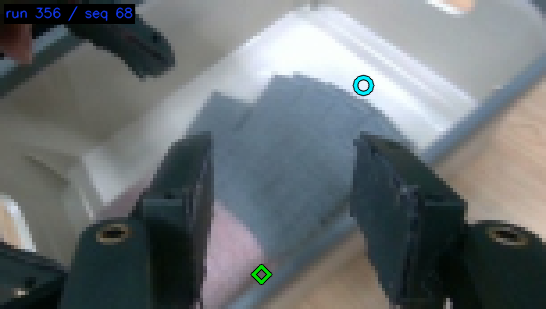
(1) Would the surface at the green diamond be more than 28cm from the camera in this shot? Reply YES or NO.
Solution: NO
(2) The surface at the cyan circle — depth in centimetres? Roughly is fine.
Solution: Around 28cm
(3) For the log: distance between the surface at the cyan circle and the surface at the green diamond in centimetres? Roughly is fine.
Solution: Around 15cm
